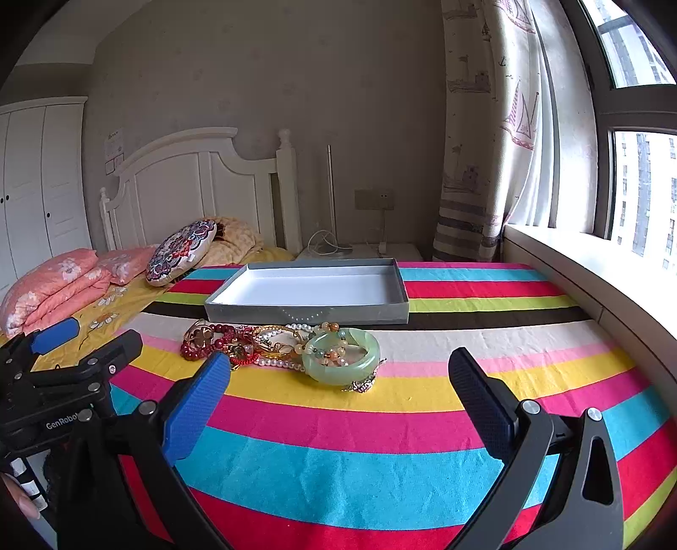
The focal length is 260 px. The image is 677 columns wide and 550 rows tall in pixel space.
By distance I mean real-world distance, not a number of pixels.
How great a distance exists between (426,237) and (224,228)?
3.014ft

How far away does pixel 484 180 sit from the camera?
69.5cm

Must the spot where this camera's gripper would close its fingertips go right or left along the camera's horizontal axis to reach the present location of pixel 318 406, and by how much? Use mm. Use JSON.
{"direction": "left", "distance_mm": 21}

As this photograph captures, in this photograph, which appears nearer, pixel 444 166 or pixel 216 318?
pixel 216 318

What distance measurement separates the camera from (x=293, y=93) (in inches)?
37.03

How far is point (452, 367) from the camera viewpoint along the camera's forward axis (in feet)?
0.340

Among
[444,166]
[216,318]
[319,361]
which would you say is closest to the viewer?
[319,361]

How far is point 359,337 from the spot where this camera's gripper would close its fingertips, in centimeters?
13.5

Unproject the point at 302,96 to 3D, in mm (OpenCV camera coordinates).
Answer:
(-168, -818, 944)

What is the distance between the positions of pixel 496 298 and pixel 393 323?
0.192m

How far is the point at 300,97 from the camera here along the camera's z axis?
3.109 ft

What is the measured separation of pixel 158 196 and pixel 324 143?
99.9cm

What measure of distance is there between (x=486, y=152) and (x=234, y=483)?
3.059 ft

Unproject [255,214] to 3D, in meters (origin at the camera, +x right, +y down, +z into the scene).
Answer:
(-0.403, -0.310, 1.163)

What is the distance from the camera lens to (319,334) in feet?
0.865

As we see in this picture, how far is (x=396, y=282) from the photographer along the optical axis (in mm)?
428

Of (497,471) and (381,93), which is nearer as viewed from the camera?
(497,471)

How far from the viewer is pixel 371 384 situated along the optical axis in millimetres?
224

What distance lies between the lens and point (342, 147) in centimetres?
102.9

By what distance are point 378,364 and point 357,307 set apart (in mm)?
84

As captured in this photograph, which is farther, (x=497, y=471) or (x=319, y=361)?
(x=319, y=361)

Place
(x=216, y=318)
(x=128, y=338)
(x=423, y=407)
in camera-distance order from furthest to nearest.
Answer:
(x=216, y=318)
(x=423, y=407)
(x=128, y=338)

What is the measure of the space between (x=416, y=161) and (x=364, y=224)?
1.213ft

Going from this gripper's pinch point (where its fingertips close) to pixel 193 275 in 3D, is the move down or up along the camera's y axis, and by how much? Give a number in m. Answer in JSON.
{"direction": "up", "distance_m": 0.046}

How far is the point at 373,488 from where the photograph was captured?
0.137 m

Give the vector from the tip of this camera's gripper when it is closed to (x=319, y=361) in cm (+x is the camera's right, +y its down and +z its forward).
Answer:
(-2.1, 3.9, 10.3)

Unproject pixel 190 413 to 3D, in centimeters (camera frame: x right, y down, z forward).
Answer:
(-5.1, 4.5, 6.9)
